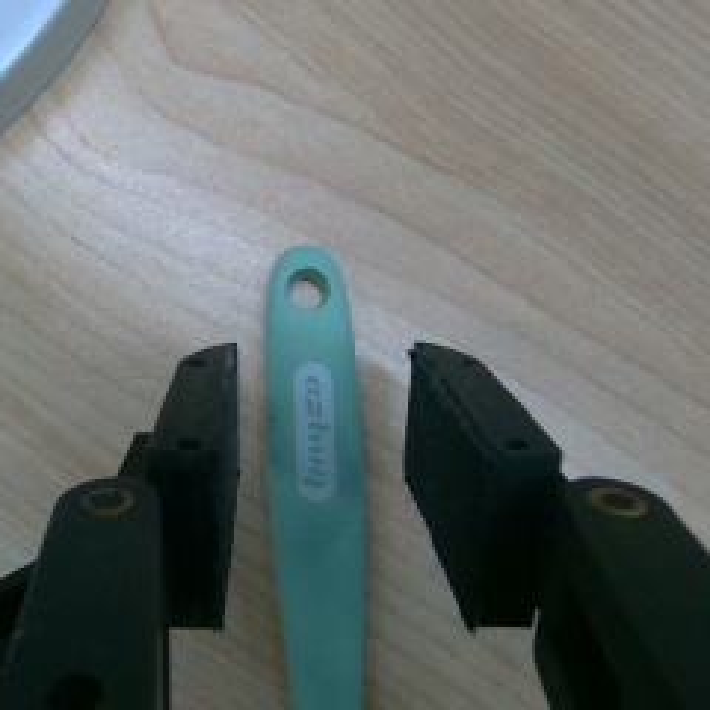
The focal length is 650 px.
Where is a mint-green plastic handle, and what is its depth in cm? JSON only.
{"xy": [312, 383], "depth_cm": 12.0}
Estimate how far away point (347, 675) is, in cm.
11.7
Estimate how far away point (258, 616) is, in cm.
12.1
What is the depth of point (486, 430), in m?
0.074
